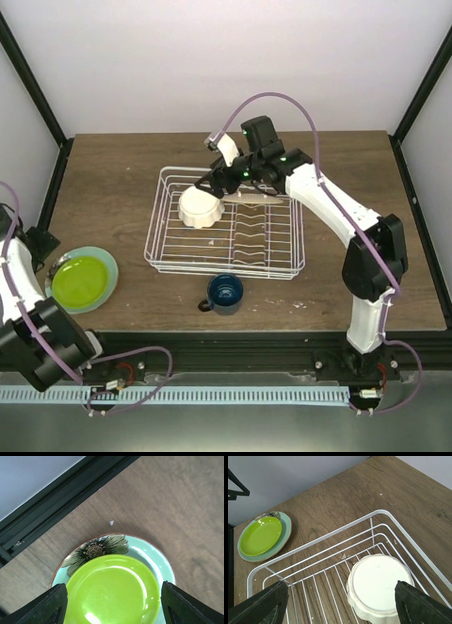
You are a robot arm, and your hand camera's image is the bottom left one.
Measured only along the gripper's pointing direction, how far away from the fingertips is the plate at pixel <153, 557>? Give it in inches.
Still 4.6 inches.

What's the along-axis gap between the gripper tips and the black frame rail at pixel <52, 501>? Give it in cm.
Around 15.4 centimetres forward.

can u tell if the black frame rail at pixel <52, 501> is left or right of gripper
The answer is left.

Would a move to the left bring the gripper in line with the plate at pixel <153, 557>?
Nope.

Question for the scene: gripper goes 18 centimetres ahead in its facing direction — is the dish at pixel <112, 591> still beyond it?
Nope.

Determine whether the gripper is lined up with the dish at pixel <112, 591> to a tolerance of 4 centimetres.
Nope.

